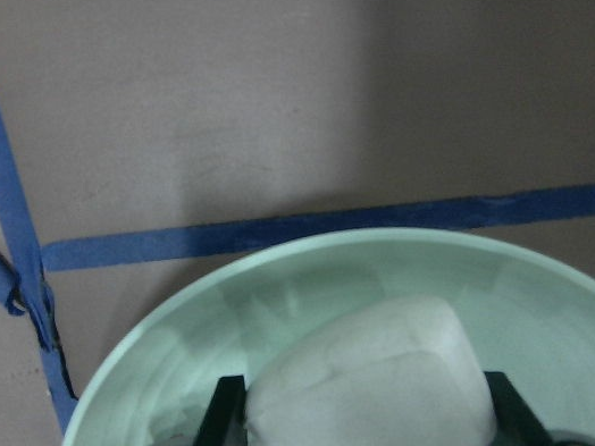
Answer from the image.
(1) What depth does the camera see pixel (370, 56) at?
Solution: I'd say 14.6 cm.
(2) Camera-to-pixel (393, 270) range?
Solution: The depth is 15.5 cm.
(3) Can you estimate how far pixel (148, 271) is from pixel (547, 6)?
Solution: It comes to 14.0 cm.
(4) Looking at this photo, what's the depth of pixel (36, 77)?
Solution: 15.2 cm.
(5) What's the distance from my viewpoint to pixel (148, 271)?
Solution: Close to 16.8 cm.
